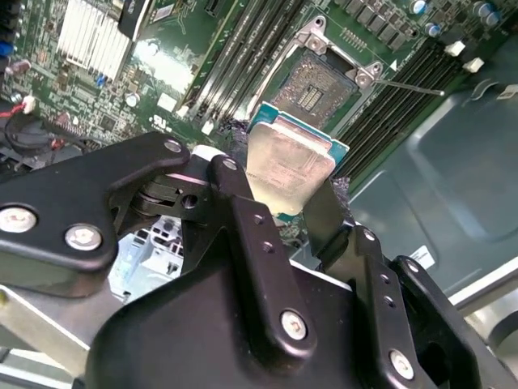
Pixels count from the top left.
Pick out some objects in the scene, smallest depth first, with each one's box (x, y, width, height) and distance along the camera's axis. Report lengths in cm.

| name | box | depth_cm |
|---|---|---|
| blue capacitor | [483, 11, 18, 16] | 21.4 |
| white plastic connector | [444, 41, 21, 16] | 21.6 |
| blue capacitor | [425, 23, 16, 14] | 21.9 |
| white plastic connector | [463, 58, 22, 16] | 22.2 |
| silver heat sink | [57, 0, 73, 79] | 23.0 |
| green computer motherboard | [2, 0, 514, 154] | 24.8 |
| metal CPU socket | [271, 51, 86, 78] | 25.0 |
| blue capacitor | [96, 74, 11, 14] | 25.4 |
| white plastic connector | [202, 119, 12, 16] | 25.6 |
| white plastic connector | [23, 95, 13, 19] | 26.4 |

